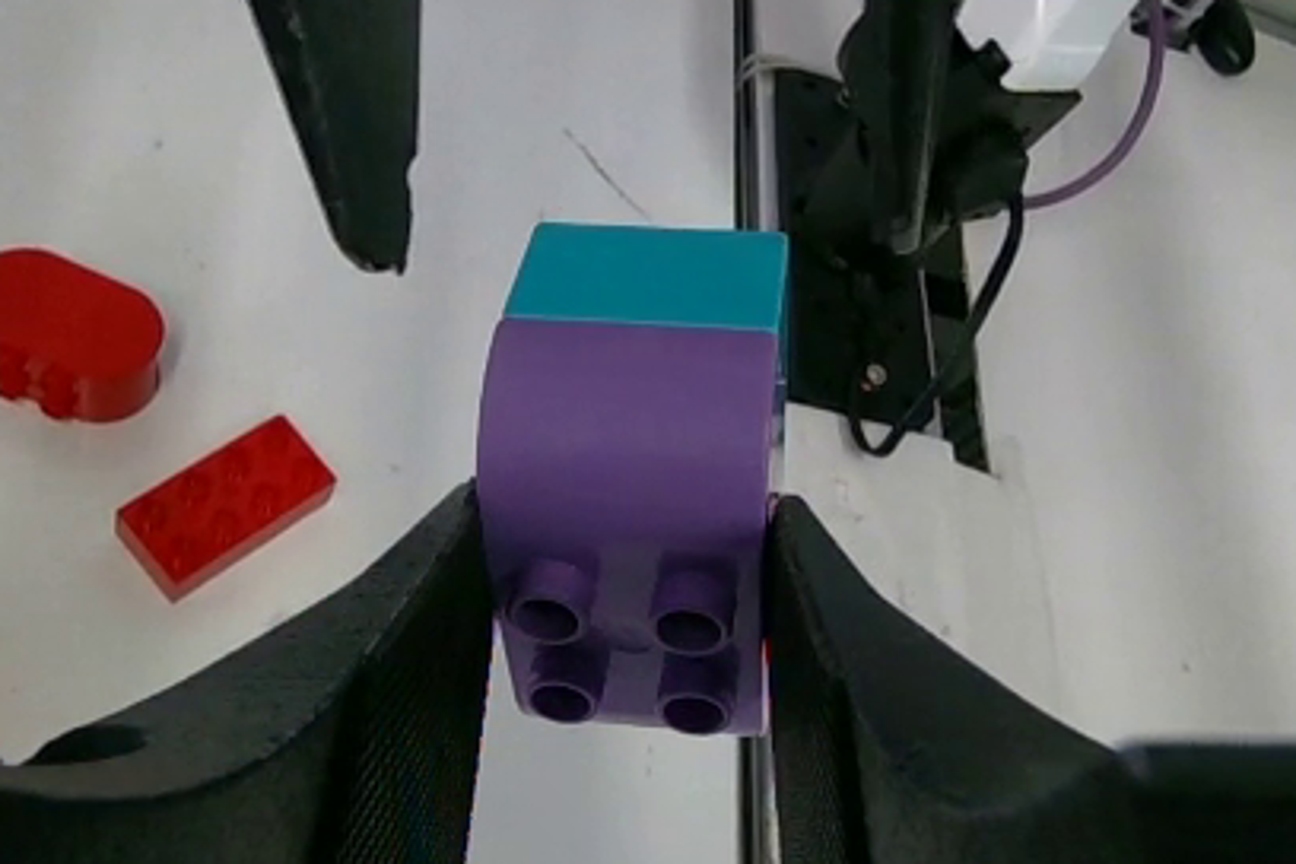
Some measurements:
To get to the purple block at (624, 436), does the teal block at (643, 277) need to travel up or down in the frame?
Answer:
down
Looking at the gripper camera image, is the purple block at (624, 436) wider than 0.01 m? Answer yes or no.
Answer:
yes
